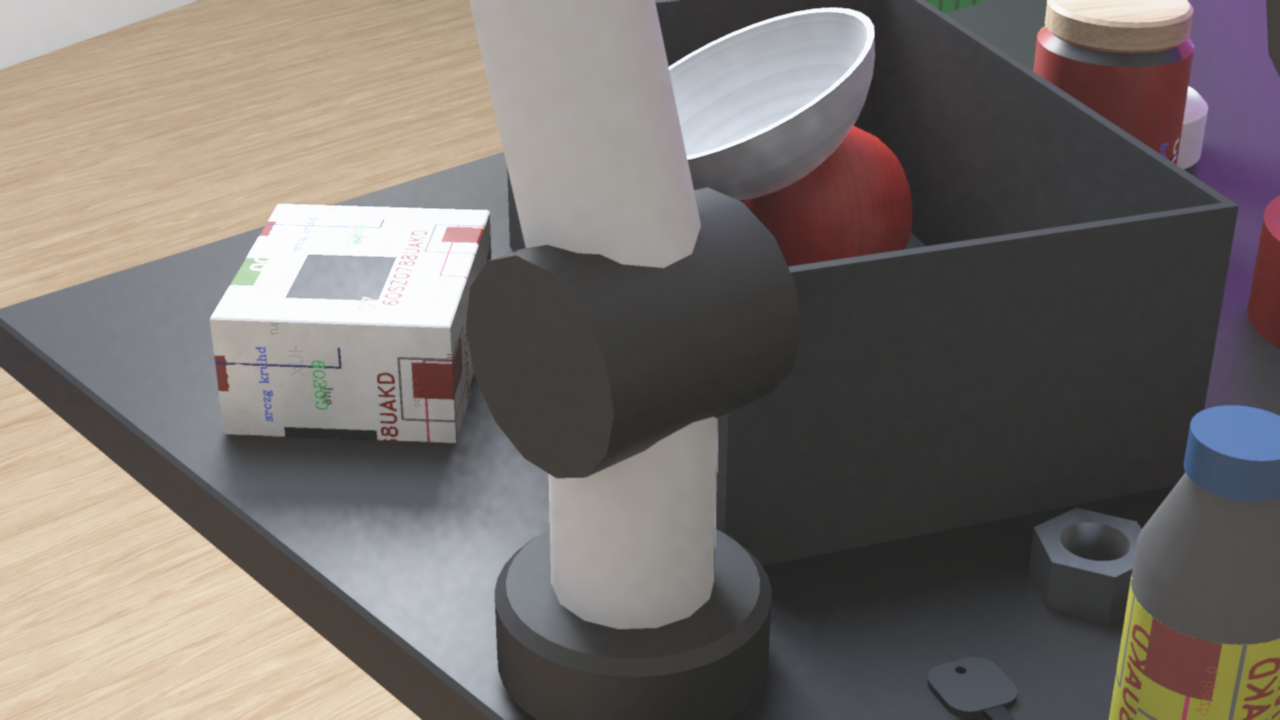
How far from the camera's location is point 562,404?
0.552 metres

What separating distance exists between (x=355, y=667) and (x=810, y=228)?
1289 mm

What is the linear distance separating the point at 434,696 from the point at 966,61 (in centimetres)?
40.2

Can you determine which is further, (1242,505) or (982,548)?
(982,548)

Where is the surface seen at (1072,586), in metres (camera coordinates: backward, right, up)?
(-0.661, 0.153, -0.080)

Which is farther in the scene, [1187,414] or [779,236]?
[779,236]

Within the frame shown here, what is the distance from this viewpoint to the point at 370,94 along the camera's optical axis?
11.587ft

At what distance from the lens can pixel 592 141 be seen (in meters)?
0.537

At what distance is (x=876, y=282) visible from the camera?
0.651m

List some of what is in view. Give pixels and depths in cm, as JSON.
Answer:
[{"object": "key", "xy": [973, 689], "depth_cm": 62.4}, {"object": "box", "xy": [351, 324], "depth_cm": 74.5}]

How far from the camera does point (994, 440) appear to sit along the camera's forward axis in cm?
70.1

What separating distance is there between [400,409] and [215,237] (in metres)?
2.285

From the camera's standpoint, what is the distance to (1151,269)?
68.8 centimetres

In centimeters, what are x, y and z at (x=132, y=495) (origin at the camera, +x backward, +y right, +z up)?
(-229.9, -62.5, -16.7)

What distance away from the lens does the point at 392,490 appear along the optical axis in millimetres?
738

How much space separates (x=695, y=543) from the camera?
596 mm

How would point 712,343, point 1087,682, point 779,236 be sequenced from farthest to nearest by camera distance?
point 779,236, point 1087,682, point 712,343

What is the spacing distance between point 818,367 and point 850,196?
0.189 meters
